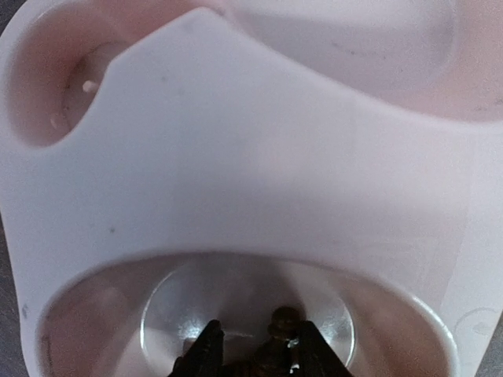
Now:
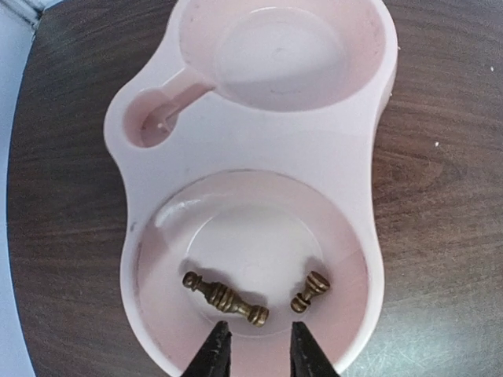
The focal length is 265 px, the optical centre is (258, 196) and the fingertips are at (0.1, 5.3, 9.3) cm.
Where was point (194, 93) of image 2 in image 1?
[169, 13]
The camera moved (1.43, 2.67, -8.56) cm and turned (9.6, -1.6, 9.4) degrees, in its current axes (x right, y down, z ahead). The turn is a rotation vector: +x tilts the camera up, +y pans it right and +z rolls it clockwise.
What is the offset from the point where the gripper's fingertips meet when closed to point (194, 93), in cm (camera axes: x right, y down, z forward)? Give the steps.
Same point in image 1: (169, 13)
Lens distortion: too large to triangulate
Depth ≈ 14.0 cm
Right of the camera ≈ -3.6 cm
Down from the camera ≈ -5.8 cm
From the fingertips = (right, down, depth) - fingertips = (-3.6, -5.8, 14.0) - (0.1, 5.3, 9.3) = (-3.7, -11.1, 4.7) cm
Is that point where the fingertips would close? no
